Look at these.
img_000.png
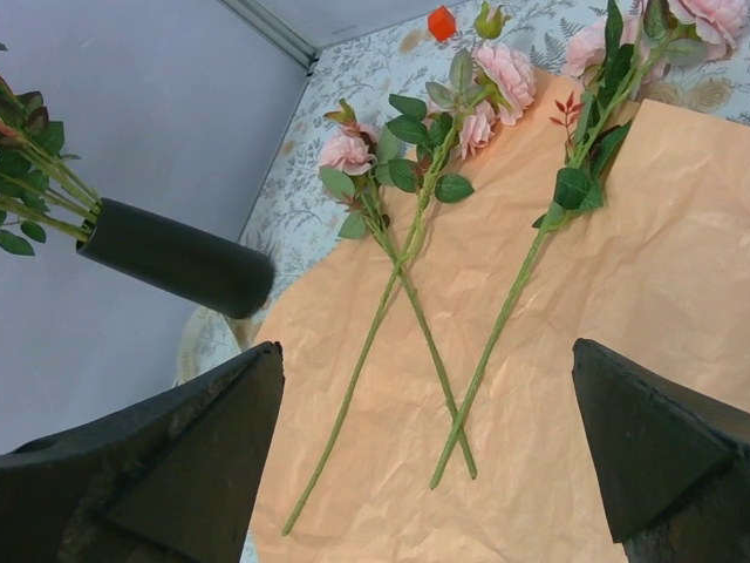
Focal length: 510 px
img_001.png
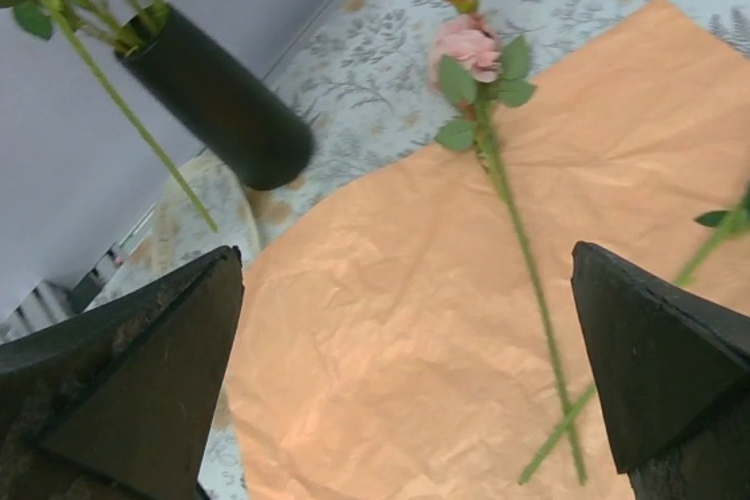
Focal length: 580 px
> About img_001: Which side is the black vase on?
Left
